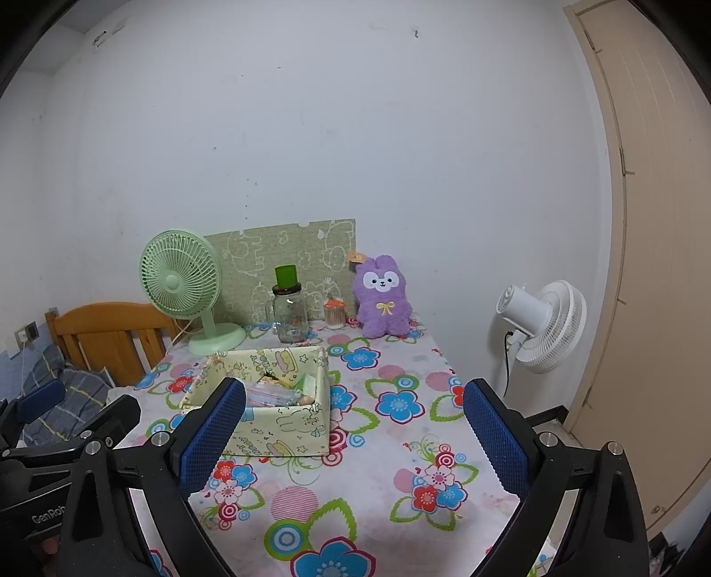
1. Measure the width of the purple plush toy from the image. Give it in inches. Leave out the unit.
4.8
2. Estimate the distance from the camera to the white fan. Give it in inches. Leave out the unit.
24.6
